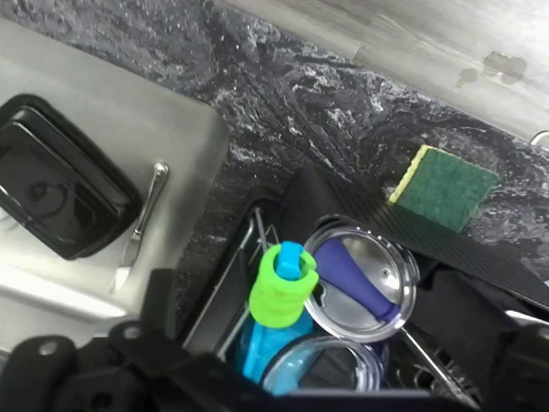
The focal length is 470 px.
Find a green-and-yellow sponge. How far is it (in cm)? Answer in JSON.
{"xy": [450, 187], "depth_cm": 47.5}
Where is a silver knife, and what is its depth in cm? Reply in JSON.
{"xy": [150, 197], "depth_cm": 63.7}
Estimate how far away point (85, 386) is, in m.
0.111
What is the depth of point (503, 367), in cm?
9.5
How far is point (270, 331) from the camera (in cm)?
32.9
